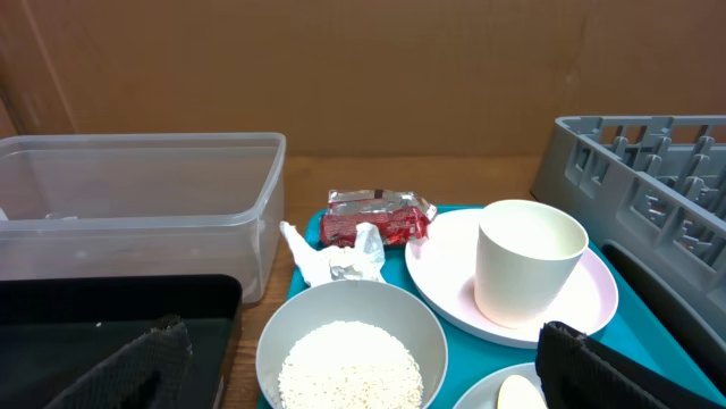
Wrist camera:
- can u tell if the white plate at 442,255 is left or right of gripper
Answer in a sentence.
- To grasp the white plate at 442,255, the jaws have to slide right.
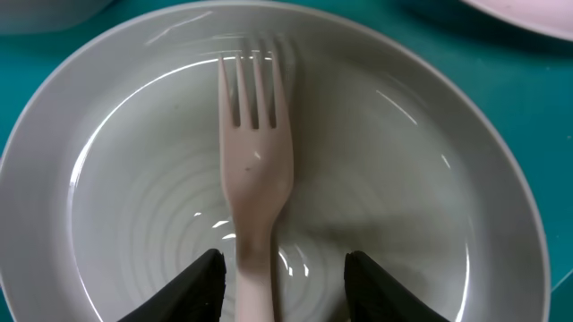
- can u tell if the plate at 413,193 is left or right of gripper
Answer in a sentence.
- To grasp the plate at 413,193, the jaws have to slide right.
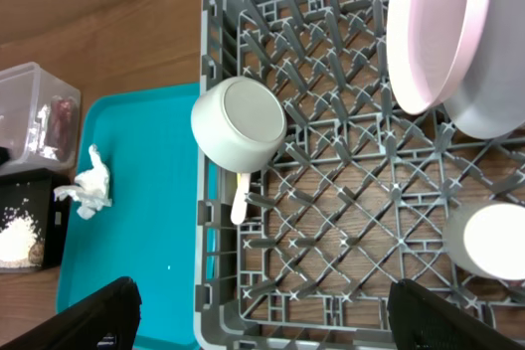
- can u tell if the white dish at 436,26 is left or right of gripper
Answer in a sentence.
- To grasp the white dish at 436,26, the jaws have to slide right.
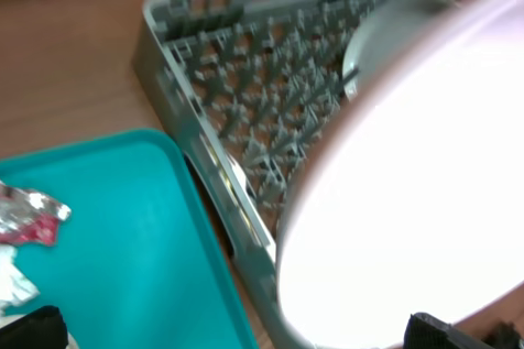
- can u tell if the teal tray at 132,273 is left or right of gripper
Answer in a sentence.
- To grasp the teal tray, the jaws have to slide left.
